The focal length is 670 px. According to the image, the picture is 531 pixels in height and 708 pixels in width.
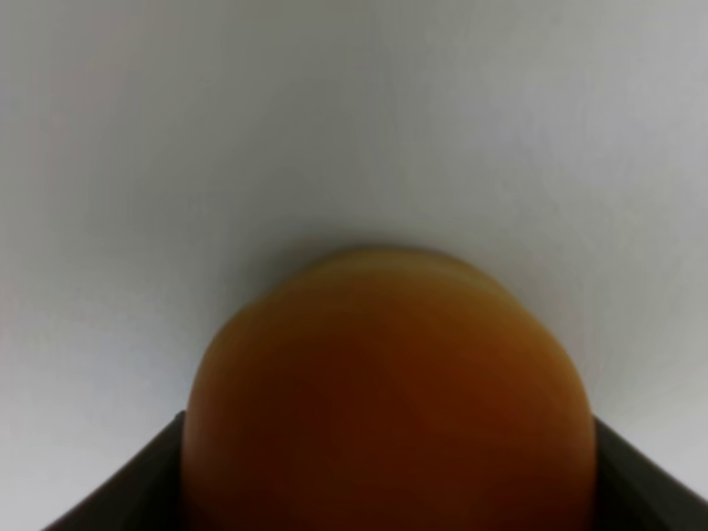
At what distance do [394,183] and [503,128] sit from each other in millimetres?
21

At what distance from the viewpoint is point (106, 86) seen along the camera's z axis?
0.386ft

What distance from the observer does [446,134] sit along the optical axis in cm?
11.8

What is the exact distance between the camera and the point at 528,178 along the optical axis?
0.120 m

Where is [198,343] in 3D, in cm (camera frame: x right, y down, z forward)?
(-3.2, 1.7, 14.0)

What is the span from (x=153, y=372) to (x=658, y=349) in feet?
0.344

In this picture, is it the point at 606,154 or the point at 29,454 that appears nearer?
the point at 606,154

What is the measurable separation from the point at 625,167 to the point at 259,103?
65 millimetres

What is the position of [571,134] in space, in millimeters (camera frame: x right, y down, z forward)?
(38, -22, 117)

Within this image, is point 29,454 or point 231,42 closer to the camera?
point 231,42

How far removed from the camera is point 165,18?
0.367ft

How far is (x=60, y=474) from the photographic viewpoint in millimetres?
161

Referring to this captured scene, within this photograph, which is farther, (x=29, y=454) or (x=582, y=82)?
(x=29, y=454)

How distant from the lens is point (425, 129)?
0.385ft

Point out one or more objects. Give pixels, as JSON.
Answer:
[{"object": "peach", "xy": [387, 398]}]

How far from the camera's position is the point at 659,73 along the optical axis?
11.2cm

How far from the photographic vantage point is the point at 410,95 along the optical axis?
0.115m

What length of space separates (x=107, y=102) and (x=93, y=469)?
88mm
